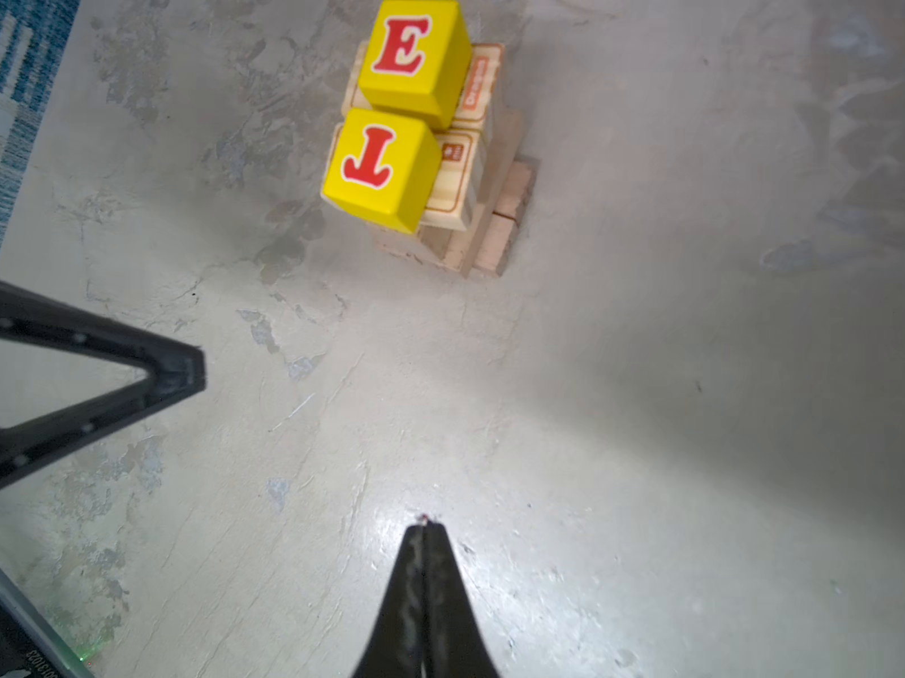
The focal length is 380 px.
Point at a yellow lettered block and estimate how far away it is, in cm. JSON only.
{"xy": [414, 69], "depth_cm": 12.1}
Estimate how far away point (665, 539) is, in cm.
16.3
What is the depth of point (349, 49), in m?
0.24
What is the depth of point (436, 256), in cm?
17.2
